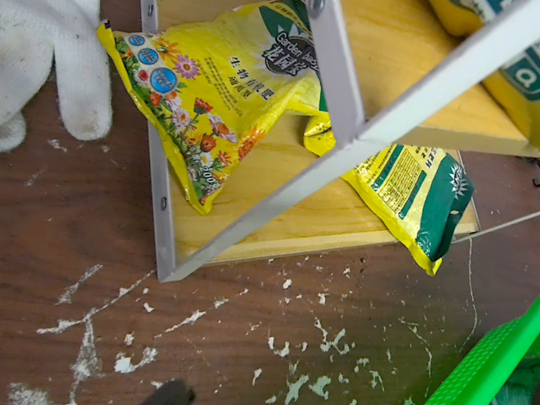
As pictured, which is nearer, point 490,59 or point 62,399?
point 490,59

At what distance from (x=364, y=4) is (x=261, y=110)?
0.141 metres

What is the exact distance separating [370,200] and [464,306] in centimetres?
17.1

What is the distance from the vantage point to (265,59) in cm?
27.0

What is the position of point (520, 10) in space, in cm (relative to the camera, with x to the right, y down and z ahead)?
(3.9, -2.9, 5.5)

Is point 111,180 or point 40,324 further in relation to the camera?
point 111,180

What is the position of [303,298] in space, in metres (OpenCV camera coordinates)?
(0.028, 0.067, 0.306)

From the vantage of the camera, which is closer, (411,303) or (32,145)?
(32,145)

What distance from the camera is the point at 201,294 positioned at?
0.276 meters

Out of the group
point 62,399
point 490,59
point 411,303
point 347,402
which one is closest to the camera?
point 490,59

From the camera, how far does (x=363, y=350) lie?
315 millimetres

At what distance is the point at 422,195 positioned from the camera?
312 millimetres

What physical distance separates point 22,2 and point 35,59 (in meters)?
0.032

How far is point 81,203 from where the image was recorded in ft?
0.860

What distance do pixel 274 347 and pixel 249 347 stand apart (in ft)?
0.061

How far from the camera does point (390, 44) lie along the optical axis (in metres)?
0.105

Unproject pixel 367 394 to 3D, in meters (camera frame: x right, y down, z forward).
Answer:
(0.076, 0.137, 0.306)

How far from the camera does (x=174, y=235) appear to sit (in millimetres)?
242

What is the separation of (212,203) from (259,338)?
0.093 meters

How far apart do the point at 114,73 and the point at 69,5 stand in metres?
0.045

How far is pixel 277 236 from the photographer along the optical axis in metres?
0.270

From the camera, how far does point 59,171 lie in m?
0.262

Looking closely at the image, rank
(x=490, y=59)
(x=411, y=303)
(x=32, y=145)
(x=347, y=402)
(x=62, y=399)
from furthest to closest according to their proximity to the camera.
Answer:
(x=411, y=303), (x=347, y=402), (x=32, y=145), (x=62, y=399), (x=490, y=59)
